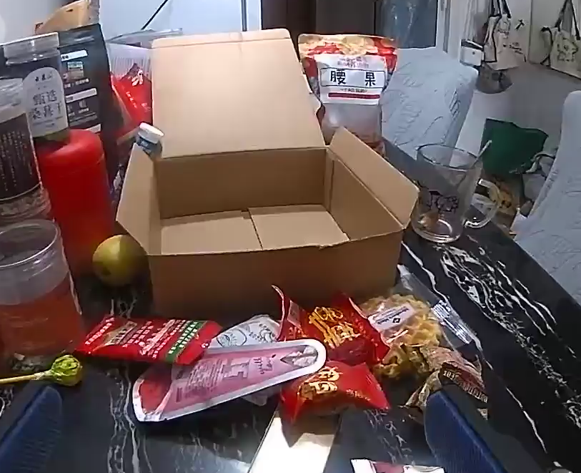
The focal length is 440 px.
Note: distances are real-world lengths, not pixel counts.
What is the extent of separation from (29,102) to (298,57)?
0.432 m

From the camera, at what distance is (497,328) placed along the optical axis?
0.413 metres

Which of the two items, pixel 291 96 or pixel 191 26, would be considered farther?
pixel 191 26

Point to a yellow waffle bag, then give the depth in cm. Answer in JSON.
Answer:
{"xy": [404, 332], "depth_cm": 36.0}

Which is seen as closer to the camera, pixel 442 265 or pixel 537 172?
pixel 442 265

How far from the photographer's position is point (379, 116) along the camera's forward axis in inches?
28.40

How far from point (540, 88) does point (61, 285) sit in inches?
103.26

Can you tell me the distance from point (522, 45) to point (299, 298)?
7.822 ft

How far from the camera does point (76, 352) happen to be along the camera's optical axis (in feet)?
1.171

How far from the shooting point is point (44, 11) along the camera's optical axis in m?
0.888

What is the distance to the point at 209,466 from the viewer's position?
27.3 centimetres

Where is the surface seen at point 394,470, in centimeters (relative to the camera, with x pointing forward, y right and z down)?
(22.6, 6.4, 13.4)

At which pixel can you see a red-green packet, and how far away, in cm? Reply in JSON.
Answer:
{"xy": [147, 339], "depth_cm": 34.0}

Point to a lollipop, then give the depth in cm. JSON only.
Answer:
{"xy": [65, 371], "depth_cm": 31.3}

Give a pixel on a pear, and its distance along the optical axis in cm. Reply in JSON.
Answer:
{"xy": [118, 260], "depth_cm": 42.4}

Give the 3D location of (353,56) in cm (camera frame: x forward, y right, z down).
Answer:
(69.5, 11.2, -30.2)

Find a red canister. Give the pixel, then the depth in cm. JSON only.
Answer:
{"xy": [76, 189], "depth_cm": 41.4}

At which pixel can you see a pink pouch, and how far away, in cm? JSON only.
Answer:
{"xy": [233, 382], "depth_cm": 28.7}

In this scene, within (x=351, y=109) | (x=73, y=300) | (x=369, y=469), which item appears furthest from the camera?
(x=351, y=109)

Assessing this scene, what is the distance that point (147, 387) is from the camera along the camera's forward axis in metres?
0.318

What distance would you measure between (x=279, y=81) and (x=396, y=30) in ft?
6.189

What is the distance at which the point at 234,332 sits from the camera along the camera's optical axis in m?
0.339

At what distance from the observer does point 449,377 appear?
29.4 cm
